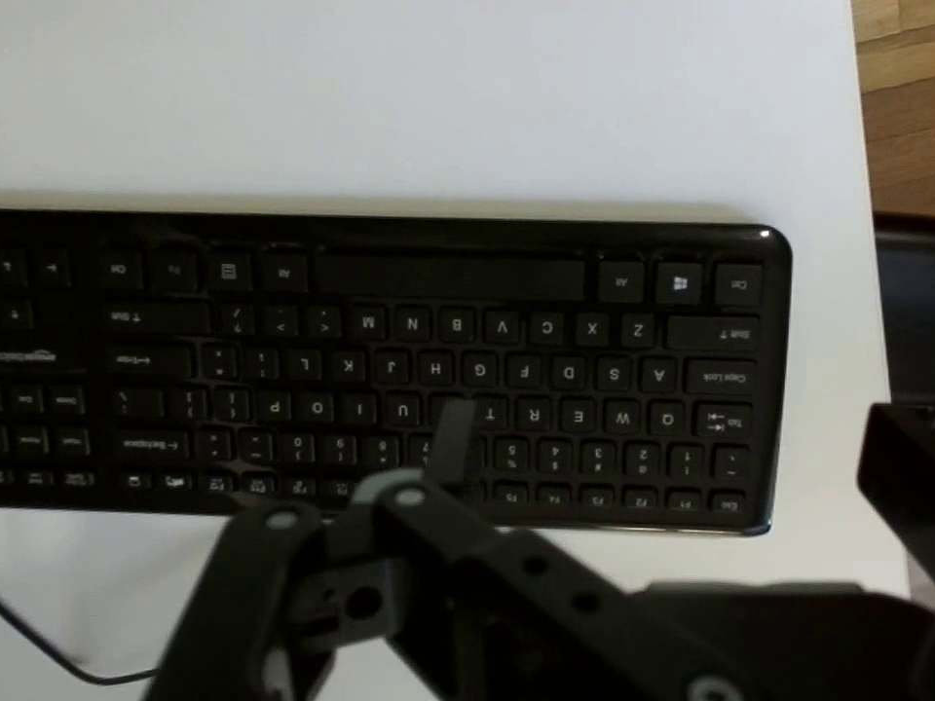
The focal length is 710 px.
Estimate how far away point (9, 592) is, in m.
0.371
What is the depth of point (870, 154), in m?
0.952
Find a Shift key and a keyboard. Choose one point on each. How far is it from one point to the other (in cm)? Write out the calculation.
Shift key: pixel (138, 317), depth ~ 30.8 cm
Keyboard: pixel (172, 363), depth ~ 31.1 cm
Gap across the image ~ 2.4 cm
Depth gap = 31.1 - 30.8 = 0.3 cm
Total distance = sqrt(gap across the image**2 + depth gap**2) = sqrt(2.4**2 + 0.3**2) = 2.4 cm
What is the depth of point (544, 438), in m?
0.311
